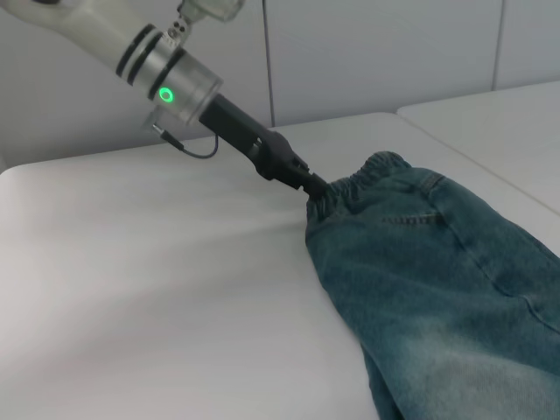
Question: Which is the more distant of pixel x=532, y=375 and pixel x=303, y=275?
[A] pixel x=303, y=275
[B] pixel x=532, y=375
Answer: [A]

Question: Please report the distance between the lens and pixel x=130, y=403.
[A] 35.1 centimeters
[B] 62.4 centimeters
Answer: [A]

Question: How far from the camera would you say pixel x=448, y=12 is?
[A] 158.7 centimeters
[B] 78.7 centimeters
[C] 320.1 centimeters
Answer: [B]

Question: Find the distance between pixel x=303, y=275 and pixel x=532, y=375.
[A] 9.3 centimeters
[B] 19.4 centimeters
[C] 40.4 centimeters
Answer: [B]

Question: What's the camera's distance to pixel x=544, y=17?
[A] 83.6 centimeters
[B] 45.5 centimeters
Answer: [A]

